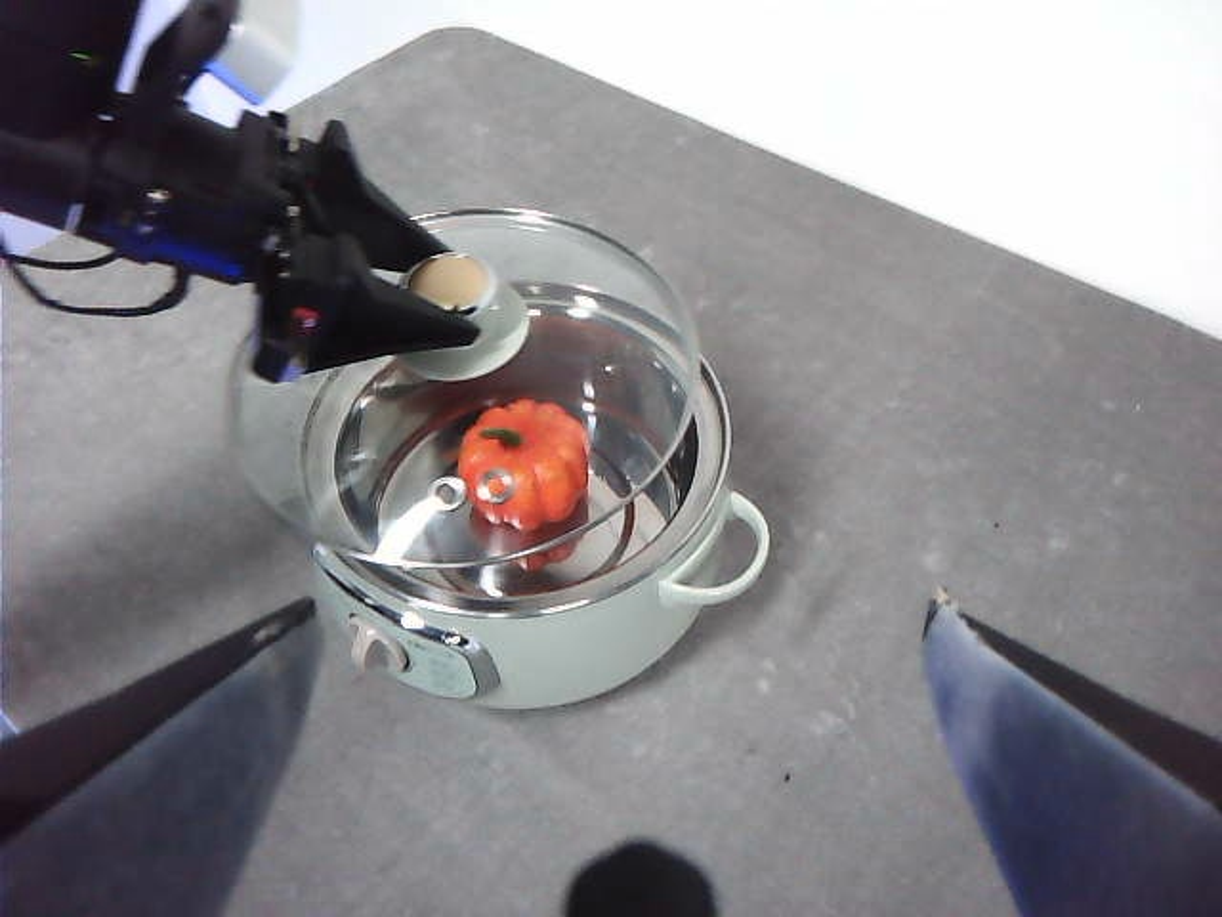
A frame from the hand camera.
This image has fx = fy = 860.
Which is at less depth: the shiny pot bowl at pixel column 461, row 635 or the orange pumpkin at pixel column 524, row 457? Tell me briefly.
The shiny pot bowl is closer to the camera.
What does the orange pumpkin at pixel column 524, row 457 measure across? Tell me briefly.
I'd estimate 3.0 inches.
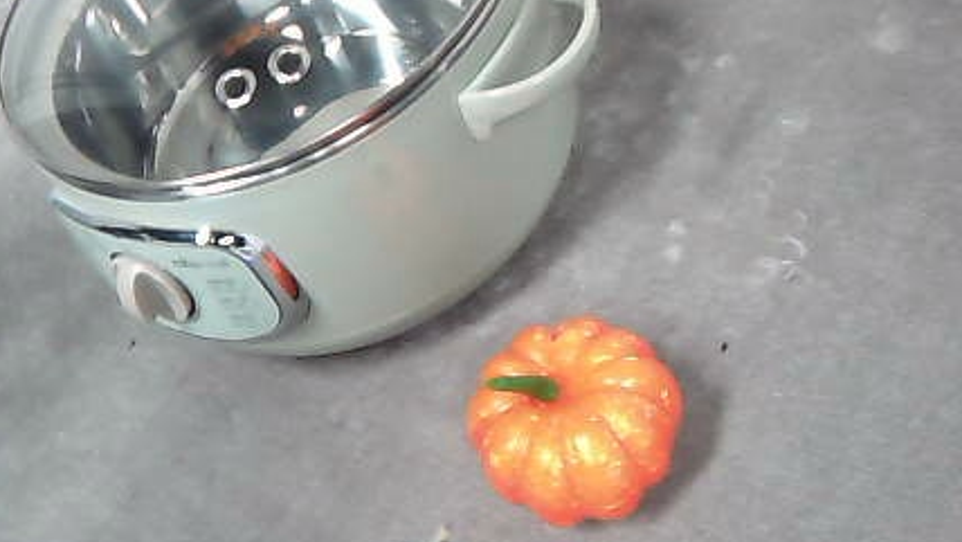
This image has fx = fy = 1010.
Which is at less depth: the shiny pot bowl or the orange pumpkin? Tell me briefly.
The orange pumpkin is closer to the camera.
